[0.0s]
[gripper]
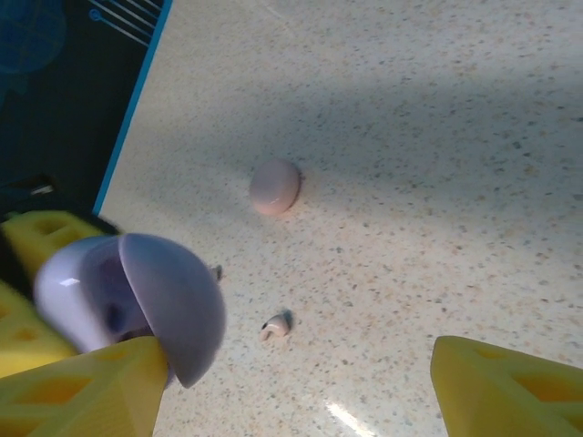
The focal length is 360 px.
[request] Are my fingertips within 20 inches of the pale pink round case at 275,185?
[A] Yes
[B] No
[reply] A
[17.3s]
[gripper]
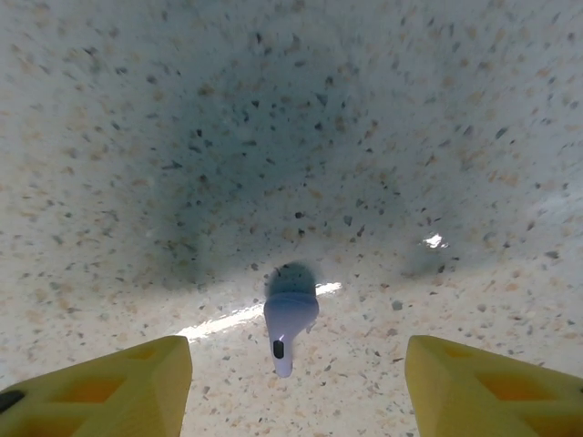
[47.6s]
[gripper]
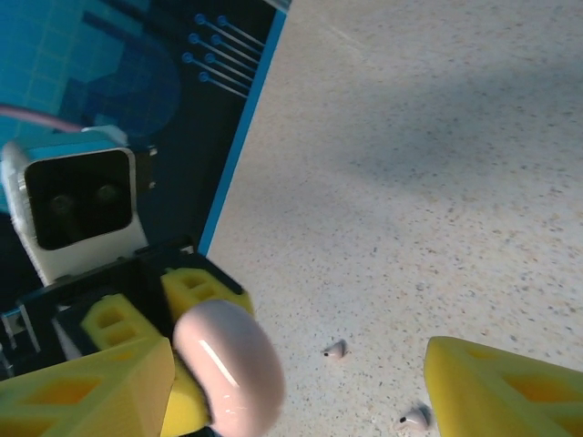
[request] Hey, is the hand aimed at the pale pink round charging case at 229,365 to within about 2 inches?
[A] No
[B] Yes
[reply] B
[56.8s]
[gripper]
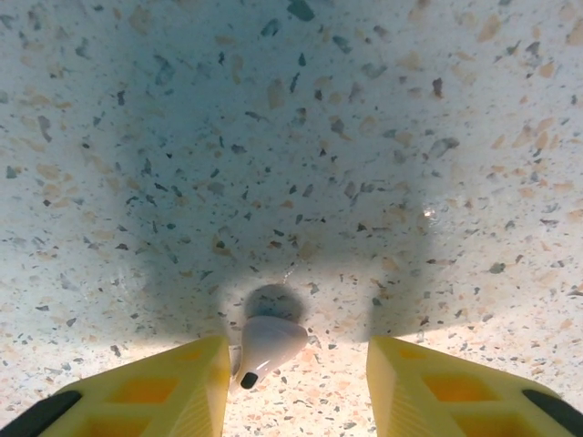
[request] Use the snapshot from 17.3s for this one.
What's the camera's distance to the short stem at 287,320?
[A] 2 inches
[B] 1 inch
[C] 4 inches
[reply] C
